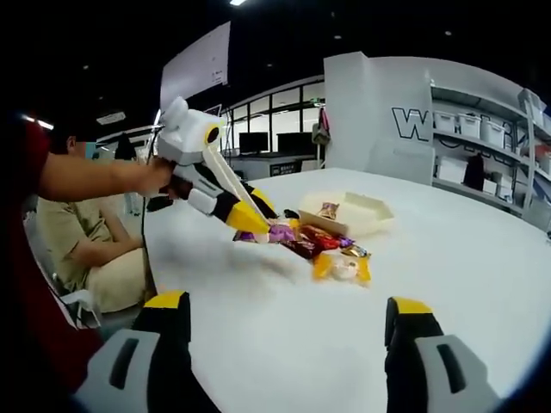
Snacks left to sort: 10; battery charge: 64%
Distance, the point at <313, 139> to the beige container near <355, 217>?
Roughly 251 centimetres

Report the depth difference of the point at <270, 126> with respect to the point near <281, 232>.
Roughly 389 centimetres

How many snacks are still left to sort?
There are 10 snacks left to sort.

Work out how far the yellow packet near <342, 270> is from the camera's viewpoint.
Roughly 21 centimetres

The beige container near <355, 217> or the point at <279, 239>, farther from camera?
The beige container near <355, 217>

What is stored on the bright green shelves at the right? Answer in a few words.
The shelves are grey, holding bins.

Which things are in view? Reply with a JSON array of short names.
["wrapped snacks", "open box", "white table", "hand-held gripper", "seated person", "shelves", "storage bins", "monitors"]

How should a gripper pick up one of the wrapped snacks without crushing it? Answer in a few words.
Grip it gently by the wrapper.

